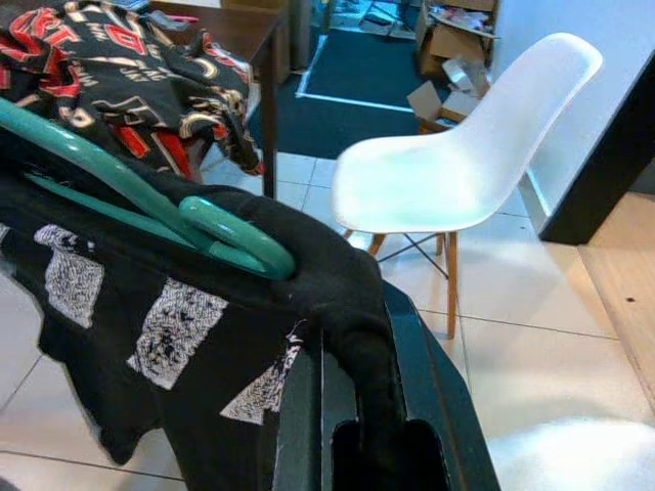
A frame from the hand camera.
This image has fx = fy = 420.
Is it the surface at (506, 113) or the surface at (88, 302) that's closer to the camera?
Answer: The surface at (88, 302).
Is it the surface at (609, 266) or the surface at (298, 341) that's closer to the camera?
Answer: The surface at (298, 341).
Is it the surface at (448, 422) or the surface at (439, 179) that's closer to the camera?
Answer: The surface at (448, 422).
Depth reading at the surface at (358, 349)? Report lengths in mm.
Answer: 76 millimeters.
